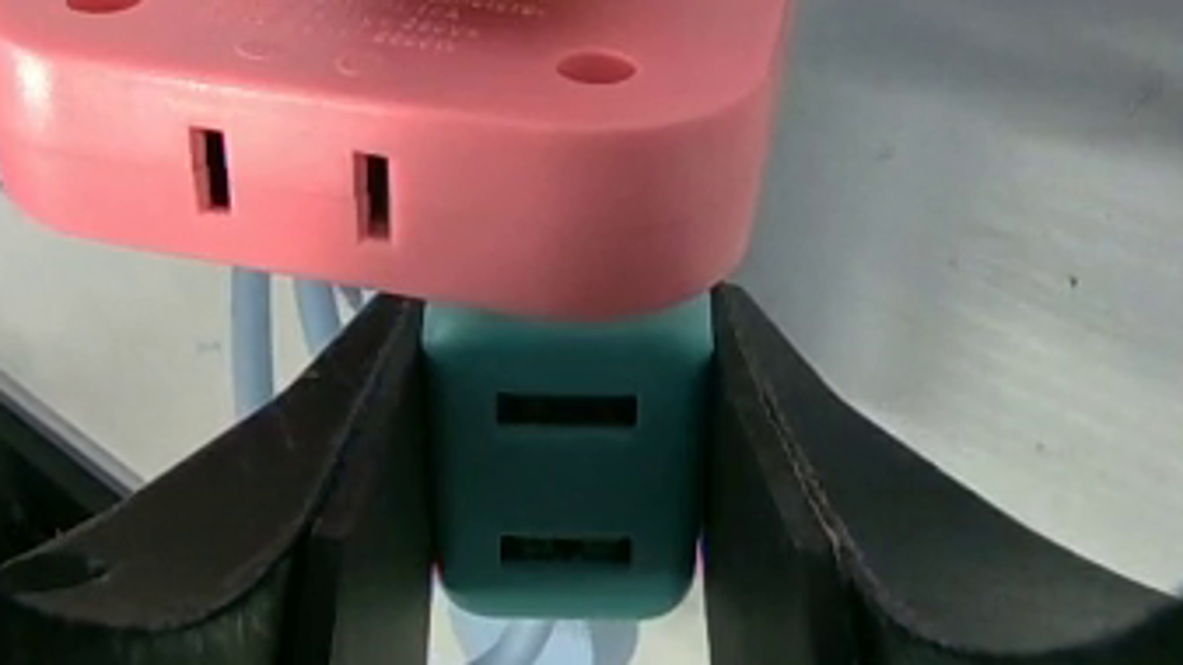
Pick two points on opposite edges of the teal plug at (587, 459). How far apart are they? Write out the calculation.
Actual size ≈ 1.8 cm
Edge pixels: (434, 464), (700, 457)
Size in pixels = √((700 − 434)² + (464 − 457)²) = 266 px
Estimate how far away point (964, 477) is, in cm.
21.8
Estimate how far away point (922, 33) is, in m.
0.191
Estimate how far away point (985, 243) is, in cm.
19.7
